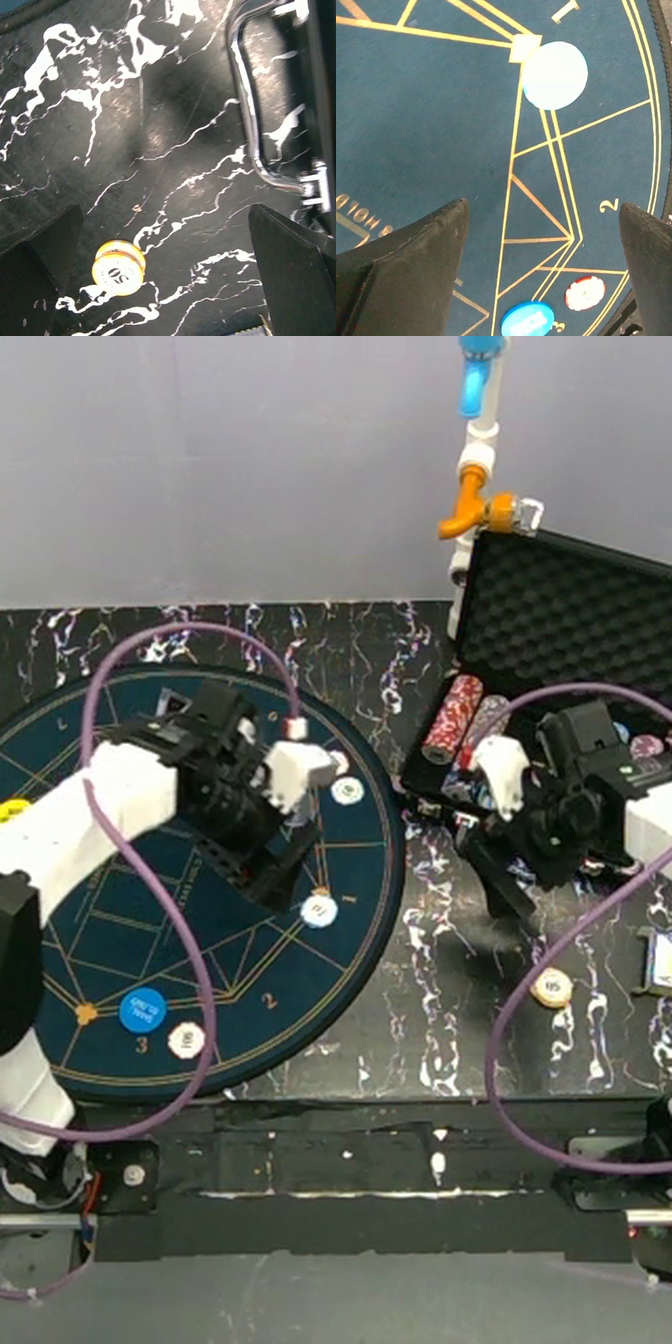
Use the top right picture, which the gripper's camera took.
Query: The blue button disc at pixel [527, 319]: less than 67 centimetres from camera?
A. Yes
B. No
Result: A
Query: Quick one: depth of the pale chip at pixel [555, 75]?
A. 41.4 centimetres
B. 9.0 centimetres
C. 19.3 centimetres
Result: C
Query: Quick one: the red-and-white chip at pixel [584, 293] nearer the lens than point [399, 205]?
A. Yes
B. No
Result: B
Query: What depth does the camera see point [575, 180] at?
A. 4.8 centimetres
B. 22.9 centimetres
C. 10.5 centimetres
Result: B
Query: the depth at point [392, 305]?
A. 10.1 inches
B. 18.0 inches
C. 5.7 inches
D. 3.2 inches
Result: D
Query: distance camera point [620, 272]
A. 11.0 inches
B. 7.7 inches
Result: A
